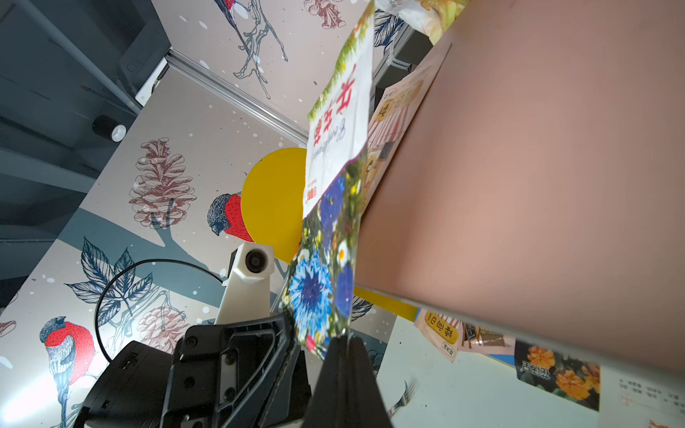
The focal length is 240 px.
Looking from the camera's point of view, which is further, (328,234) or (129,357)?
(129,357)

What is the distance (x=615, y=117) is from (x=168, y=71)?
939mm

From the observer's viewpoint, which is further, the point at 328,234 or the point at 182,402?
the point at 182,402

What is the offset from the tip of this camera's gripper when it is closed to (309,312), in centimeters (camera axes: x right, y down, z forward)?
(-2.0, 0.2, 3.7)

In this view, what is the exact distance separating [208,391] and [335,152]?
176 mm

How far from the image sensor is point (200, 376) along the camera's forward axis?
0.17m

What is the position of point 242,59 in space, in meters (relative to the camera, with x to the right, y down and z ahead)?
(-0.254, -0.355, 0.602)

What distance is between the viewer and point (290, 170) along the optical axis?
444mm

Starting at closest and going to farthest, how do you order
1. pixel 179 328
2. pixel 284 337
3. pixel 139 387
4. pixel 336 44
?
pixel 284 337, pixel 139 387, pixel 336 44, pixel 179 328

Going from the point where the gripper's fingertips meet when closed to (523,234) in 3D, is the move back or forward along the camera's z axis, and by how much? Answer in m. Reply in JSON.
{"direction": "back", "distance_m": 0.038}

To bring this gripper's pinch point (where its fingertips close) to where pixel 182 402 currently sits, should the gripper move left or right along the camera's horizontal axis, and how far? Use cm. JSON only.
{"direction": "left", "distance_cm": 10.8}

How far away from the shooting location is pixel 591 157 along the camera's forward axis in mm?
50

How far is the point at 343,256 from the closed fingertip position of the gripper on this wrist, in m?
0.03

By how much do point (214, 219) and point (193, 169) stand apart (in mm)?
148

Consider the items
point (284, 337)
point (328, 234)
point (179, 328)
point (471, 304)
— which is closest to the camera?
point (471, 304)

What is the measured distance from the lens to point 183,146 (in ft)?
2.31

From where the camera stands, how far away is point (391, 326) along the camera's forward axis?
2.751ft

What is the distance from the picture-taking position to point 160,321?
657 mm

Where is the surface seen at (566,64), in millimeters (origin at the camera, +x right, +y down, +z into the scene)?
(61, -37, 65)

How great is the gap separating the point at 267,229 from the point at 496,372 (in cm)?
47.9

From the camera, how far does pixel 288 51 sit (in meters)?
0.52

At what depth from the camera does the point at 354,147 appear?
10.0 cm

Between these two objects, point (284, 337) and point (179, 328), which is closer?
point (284, 337)

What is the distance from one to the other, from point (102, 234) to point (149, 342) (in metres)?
0.30

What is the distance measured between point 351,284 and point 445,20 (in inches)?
9.82

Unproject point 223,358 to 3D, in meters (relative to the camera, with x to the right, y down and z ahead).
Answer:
(-0.087, 0.100, 0.174)

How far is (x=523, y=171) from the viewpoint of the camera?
2.47 inches
